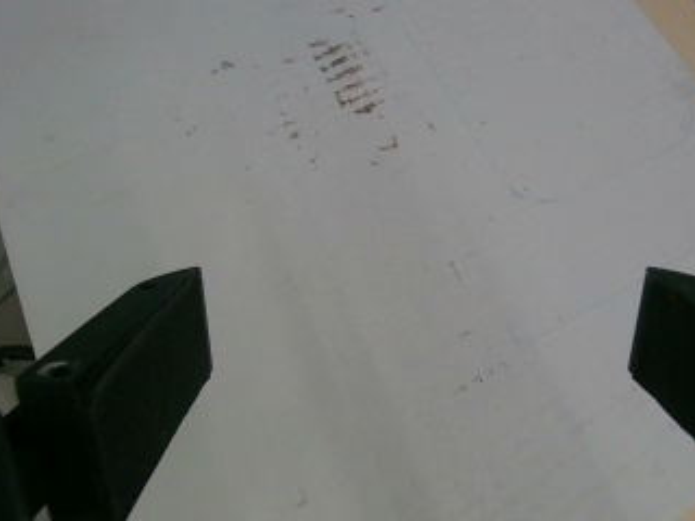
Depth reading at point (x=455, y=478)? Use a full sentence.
The distance between the lens and point (x=455, y=478) is 256 mm.
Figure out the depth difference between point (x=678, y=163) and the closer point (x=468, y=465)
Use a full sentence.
Along the viewing axis, point (x=678, y=163) lies beyond point (x=468, y=465) by 75 mm.
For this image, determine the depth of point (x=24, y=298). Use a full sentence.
From the viewpoint of this photo, point (x=24, y=298) is 276 mm away.
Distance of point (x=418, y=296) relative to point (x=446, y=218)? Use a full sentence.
Taking depth into account, point (x=446, y=218) and point (x=418, y=296) are 58 mm apart.
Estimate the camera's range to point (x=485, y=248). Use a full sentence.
From where the picture was taken, point (x=485, y=248) is about 302 mm away.
